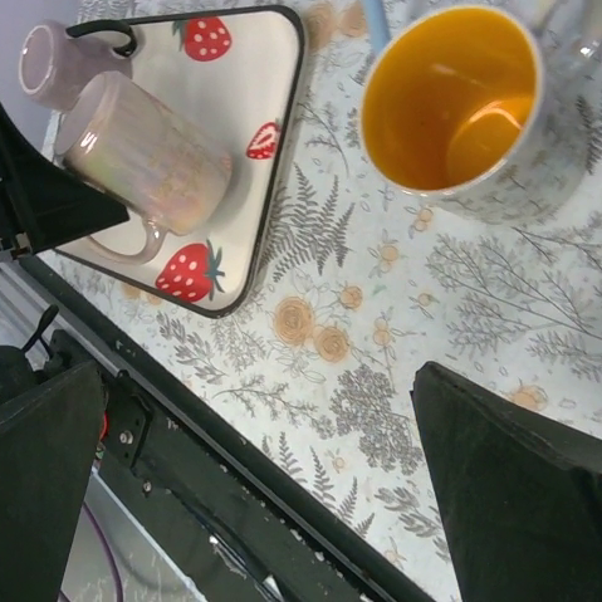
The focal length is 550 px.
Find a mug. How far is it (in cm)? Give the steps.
Position in the image: (131, 146)
Opposite edges: (60, 128), (198, 225)
Span in pixels = sqrt((198 - 60)**2 + (225 - 128)**2) = 169 px
True span ~ 12.4 cm
Depth = focal length * true span / span in pixels = 550 * 12.4 / 169 = 40.4 cm
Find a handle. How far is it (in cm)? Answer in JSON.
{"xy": [93, 27], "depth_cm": 56.5}
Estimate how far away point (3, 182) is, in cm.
34.8
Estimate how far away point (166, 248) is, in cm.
54.1
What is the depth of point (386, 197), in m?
0.39
